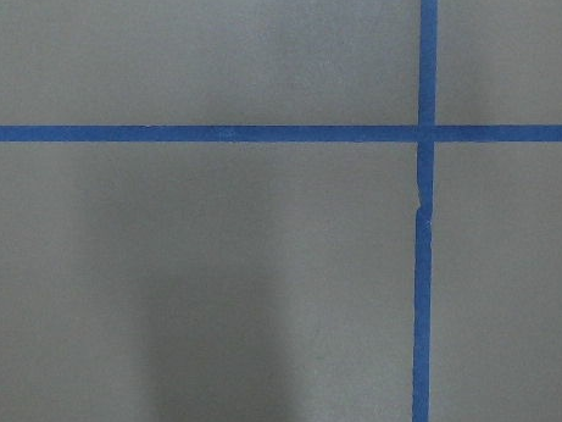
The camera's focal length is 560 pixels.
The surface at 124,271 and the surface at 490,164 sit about 23.4 centimetres from each other.
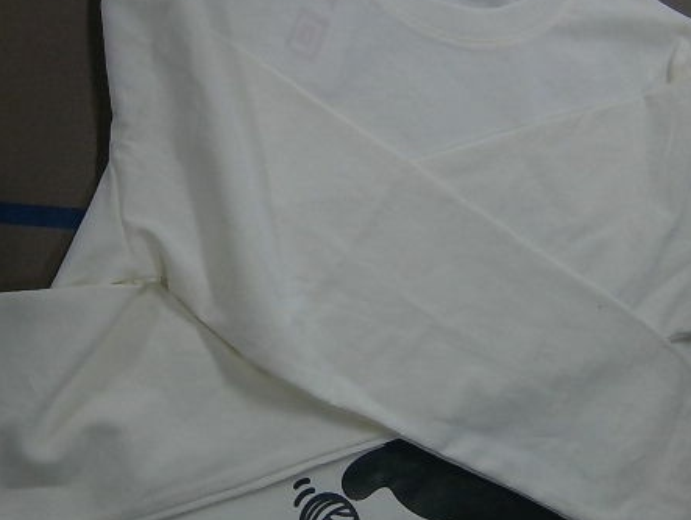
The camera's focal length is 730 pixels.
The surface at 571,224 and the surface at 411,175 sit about 11.2 centimetres from each other.
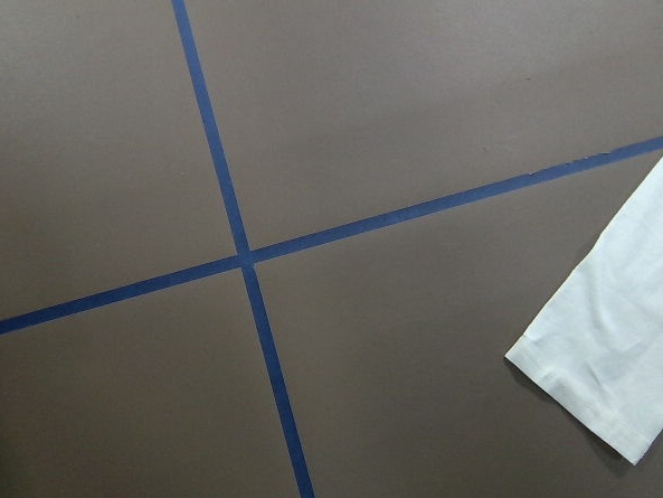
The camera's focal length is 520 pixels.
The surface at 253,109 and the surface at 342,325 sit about 18.4 centimetres from each other.
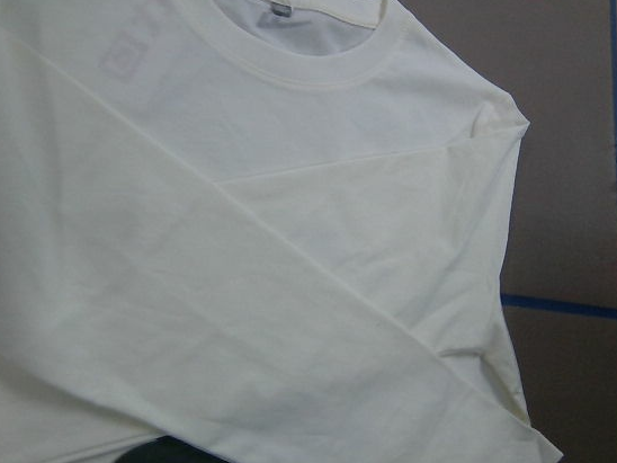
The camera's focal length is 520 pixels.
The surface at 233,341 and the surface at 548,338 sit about 27.6 centimetres from each other.
